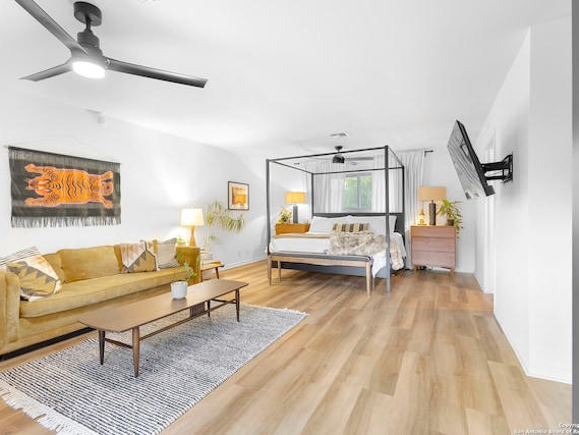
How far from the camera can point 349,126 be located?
4674 mm

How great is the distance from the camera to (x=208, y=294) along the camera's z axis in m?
2.87

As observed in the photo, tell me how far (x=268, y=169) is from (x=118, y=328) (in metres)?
3.38

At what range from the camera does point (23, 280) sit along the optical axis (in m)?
2.56

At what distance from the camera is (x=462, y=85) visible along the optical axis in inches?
126

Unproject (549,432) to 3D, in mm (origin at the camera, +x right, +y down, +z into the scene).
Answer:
(1319, 1091, 1648)

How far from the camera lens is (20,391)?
1.93 metres

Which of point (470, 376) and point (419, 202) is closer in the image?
point (470, 376)

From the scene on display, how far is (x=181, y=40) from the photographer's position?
226 centimetres

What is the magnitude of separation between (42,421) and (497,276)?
390 cm

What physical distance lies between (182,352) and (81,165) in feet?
8.86

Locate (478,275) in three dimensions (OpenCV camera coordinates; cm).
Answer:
(293, 90, 499)

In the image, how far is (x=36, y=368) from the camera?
7.32 ft

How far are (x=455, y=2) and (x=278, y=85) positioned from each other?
5.27 feet

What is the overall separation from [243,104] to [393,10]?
79.7 inches

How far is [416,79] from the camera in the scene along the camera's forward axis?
3051 mm

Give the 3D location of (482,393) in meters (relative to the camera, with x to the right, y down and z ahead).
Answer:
(1.19, 1.08, 1.98)

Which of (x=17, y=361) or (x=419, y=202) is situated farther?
(x=419, y=202)

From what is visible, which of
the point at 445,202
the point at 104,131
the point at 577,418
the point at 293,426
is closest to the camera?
the point at 577,418

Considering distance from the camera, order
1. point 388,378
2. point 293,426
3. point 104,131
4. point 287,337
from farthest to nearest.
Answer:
point 104,131, point 287,337, point 388,378, point 293,426

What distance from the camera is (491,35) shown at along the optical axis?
2311mm

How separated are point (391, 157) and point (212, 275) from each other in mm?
4316

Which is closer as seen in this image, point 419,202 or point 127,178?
point 127,178
